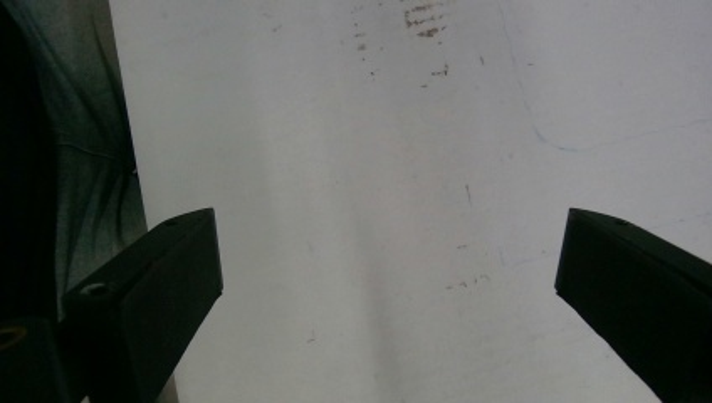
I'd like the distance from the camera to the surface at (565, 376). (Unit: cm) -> Approximately 26.3 centimetres.
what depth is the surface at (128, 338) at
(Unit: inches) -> Approximately 2.4 inches.
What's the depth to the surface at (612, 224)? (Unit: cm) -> Approximately 8.4 centimetres.
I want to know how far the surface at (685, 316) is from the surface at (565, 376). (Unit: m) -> Approximately 0.245 metres.
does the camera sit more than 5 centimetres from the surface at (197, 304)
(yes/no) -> Yes.
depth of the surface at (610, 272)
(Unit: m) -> Approximately 0.080 metres.
